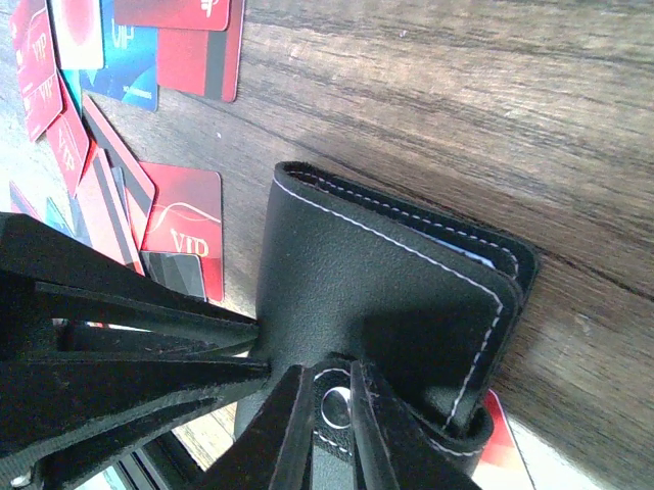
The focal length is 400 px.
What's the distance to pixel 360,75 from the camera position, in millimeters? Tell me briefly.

Pixel 360,75 is at a depth of 106 mm.

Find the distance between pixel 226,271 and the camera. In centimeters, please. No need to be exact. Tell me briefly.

Along the camera's viewing axis, pixel 226,271 is 16 cm out.

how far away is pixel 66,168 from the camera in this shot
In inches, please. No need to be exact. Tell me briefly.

Pixel 66,168 is at a depth of 10 in.

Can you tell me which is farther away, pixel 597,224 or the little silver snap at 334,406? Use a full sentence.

Measured from the camera, the farther of pixel 597,224 and the little silver snap at 334,406 is the little silver snap at 334,406.

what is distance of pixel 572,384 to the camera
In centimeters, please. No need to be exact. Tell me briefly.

Looking through the camera, pixel 572,384 is about 8 cm away.

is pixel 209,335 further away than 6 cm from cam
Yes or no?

yes

